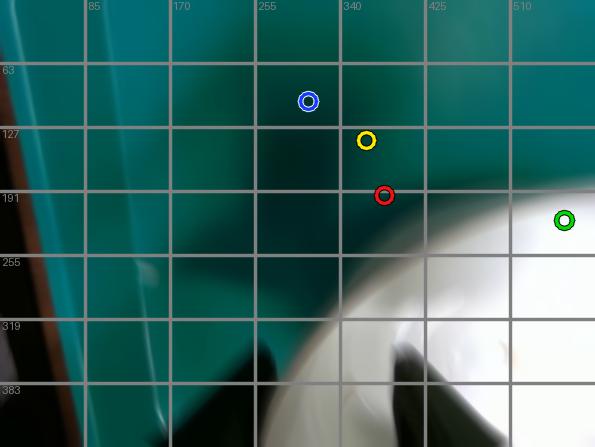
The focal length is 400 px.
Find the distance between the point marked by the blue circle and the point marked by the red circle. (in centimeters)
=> 3.0 cm
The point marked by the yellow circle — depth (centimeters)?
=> 9.9 cm
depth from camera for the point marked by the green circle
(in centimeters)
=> 9.6 cm
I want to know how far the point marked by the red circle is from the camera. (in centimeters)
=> 10.3 cm
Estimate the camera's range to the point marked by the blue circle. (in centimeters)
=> 9.9 cm
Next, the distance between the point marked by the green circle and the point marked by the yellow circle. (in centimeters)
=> 5.4 cm
